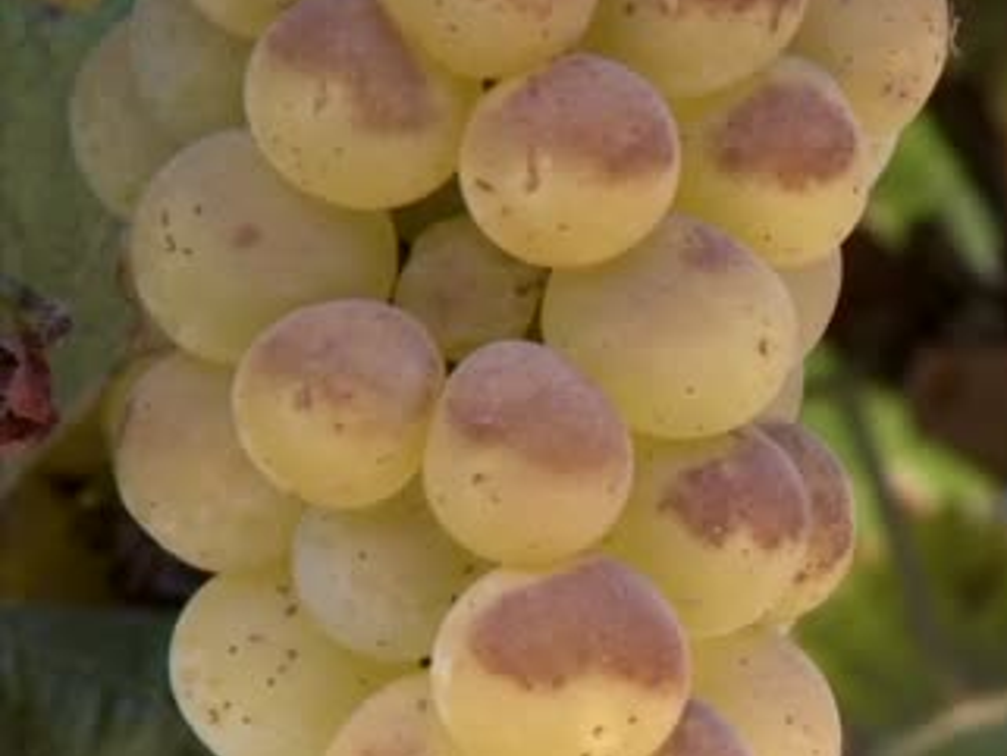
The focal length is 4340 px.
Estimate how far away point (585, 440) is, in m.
0.256
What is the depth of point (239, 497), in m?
0.269
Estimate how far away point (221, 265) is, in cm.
26.7
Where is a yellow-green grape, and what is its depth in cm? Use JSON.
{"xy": [246, 249], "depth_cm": 26.7}
